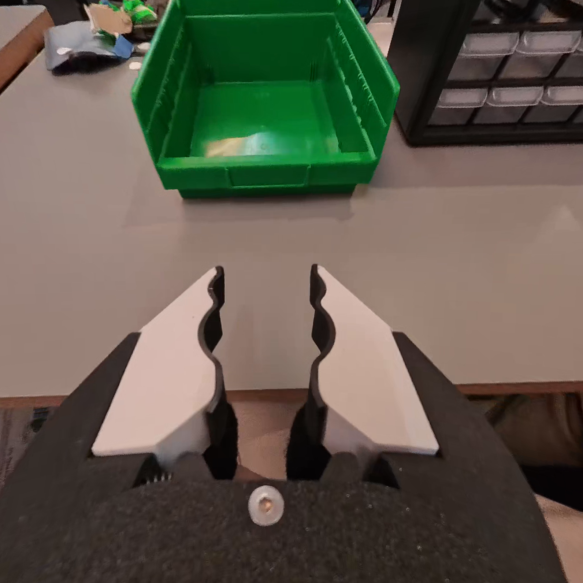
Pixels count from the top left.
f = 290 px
1. Okay, the spot at (151, 344) versus the spot at (173, 63): which one's closer to the camera?
a) the spot at (151, 344)
b) the spot at (173, 63)
a
2. Guess how far the spot at (14, 241) is from the lens.
a) 57.7 cm
b) 266.4 cm
c) 124.0 cm
d) 26.9 cm
d
3. Which is nearest the camera out of the spot at (177, 261) and the spot at (503, 401)?
a) the spot at (503, 401)
b) the spot at (177, 261)
b
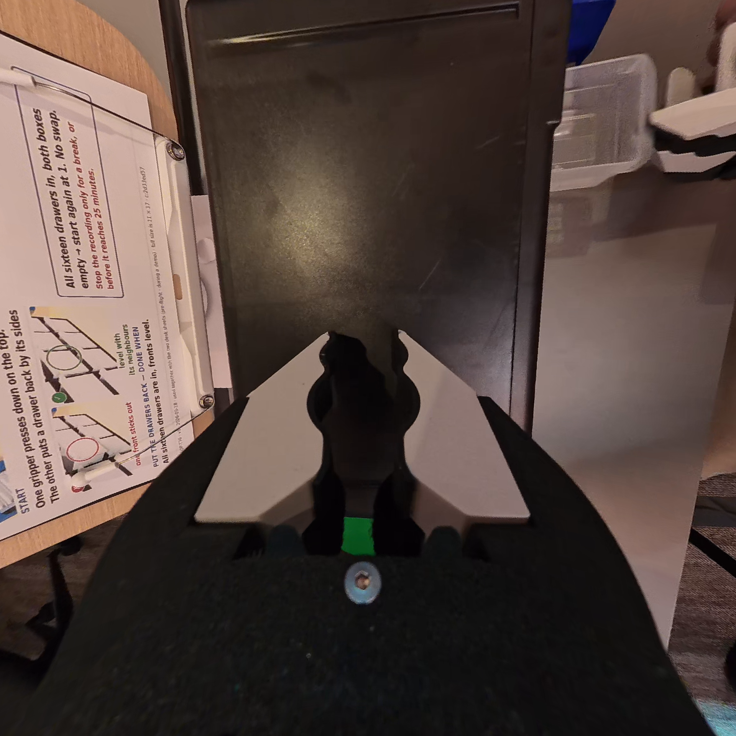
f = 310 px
4. Okay, the spot at (647, 474) versus the spot at (245, 473): which one's closer to the camera?
a) the spot at (647, 474)
b) the spot at (245, 473)
b
5. Guess how far the spot at (667, 523) is from the lens.
a) 155.3 cm
b) 77.0 cm
c) 38.2 cm
c
6. Which is nearest the camera out of the spot at (379, 235) and the spot at (72, 308)?
a) the spot at (72, 308)
b) the spot at (379, 235)
b
